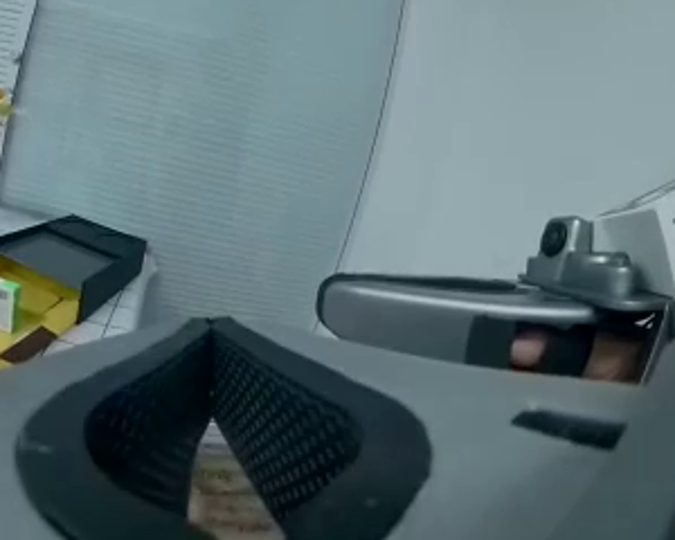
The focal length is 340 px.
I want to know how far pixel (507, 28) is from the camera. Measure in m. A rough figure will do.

About 0.87 m.

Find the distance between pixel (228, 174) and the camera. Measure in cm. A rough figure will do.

It's about 89 cm away.

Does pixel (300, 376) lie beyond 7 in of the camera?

Nope

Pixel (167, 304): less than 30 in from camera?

Nope

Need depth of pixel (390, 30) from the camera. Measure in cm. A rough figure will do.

It's roughly 95 cm from the lens.

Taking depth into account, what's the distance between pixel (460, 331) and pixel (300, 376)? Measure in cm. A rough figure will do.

Looks like 6 cm.

